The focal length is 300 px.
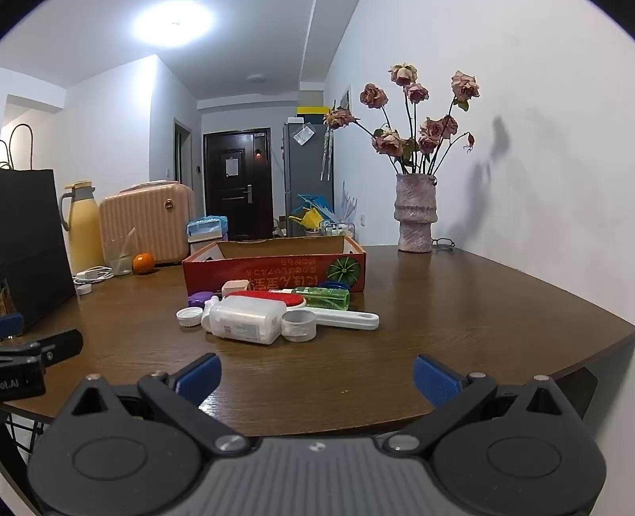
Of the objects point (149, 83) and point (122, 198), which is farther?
point (149, 83)

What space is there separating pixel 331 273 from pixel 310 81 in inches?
154.92

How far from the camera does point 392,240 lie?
163.8 cm

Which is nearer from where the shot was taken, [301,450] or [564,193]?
[301,450]

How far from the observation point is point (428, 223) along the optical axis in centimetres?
82.7

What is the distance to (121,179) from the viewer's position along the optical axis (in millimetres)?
2428

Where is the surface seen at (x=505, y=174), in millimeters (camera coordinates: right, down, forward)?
(517, -312, 657)

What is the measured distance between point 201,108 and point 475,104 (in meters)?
4.755

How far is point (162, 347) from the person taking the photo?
33.8 cm

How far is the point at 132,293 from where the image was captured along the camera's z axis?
21.50 inches

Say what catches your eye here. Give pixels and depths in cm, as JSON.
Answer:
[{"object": "table", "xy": [437, 318], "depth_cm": 40.3}]

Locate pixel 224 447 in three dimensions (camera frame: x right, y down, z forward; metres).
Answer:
(-0.020, 0.034, 0.053)

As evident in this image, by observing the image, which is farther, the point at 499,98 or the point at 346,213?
the point at 346,213

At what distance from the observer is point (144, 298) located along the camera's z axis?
0.523m

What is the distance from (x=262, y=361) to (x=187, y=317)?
156 mm

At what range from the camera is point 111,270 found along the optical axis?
69.9 centimetres

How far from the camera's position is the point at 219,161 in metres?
4.530

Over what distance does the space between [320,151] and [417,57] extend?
2259mm
